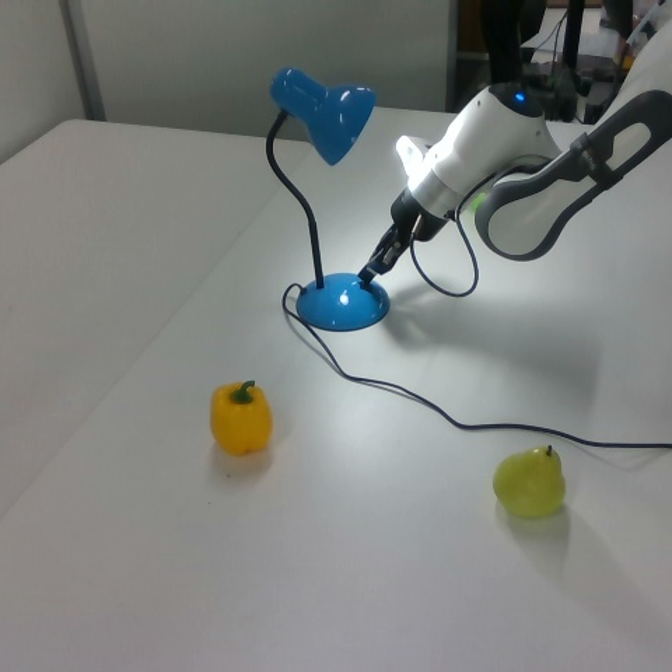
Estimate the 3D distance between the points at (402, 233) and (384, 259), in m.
0.044
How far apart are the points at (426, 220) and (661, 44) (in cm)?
35.5
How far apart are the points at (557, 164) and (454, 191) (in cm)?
16.4
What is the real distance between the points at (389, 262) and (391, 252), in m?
0.013
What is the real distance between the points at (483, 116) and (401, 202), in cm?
17.4
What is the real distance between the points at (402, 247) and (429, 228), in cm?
4.6
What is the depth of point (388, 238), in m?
1.189
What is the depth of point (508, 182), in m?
1.002
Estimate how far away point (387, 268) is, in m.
1.164
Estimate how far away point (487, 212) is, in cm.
100.0
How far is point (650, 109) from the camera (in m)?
0.895
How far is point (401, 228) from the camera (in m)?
1.148
